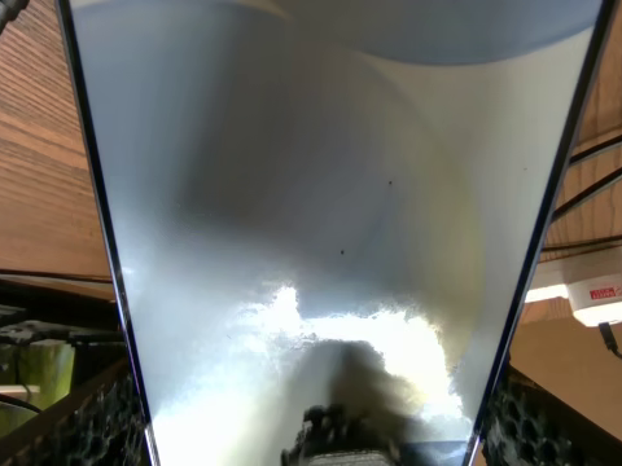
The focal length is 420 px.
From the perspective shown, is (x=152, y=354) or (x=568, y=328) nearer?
(x=152, y=354)

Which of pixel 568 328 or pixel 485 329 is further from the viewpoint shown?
pixel 568 328

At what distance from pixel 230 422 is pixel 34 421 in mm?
40

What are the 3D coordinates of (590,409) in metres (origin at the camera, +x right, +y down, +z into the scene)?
(0.442, 0.280, 0.649)

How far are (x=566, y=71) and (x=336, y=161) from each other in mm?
36

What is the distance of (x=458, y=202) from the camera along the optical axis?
69mm

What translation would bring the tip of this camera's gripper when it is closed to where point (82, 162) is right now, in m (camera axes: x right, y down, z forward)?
(-0.103, -0.065, 0.093)

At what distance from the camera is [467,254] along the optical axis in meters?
0.073

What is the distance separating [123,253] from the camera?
0.077 m

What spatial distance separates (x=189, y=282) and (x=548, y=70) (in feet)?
0.224

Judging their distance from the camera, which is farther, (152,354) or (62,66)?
(62,66)

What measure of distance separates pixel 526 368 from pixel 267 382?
75.4cm

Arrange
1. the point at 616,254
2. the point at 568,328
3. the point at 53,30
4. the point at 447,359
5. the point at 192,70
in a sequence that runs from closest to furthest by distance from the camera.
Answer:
1. the point at 192,70
2. the point at 447,359
3. the point at 53,30
4. the point at 616,254
5. the point at 568,328

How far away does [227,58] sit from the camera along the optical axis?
0.062 m

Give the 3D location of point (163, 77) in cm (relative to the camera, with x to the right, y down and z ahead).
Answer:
(-2.2, -2.3, 6.3)

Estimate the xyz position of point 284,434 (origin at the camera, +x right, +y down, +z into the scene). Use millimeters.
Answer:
(-6, 46, 96)

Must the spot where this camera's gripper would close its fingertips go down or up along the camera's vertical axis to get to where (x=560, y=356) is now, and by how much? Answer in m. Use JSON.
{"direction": "down", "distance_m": 0.174}

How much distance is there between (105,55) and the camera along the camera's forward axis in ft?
0.204

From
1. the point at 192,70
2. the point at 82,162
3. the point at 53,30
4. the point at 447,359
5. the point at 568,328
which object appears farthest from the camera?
the point at 568,328

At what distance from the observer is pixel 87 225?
0.809 ft

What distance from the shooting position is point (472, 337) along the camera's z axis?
8.1 centimetres

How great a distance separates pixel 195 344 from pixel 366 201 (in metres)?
0.045

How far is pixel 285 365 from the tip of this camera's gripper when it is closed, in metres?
0.013

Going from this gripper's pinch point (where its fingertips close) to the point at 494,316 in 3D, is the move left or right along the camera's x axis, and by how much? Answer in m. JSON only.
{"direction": "right", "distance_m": 0.033}

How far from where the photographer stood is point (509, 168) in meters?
0.067

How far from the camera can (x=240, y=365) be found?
8.7 cm

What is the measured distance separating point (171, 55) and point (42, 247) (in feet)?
0.857
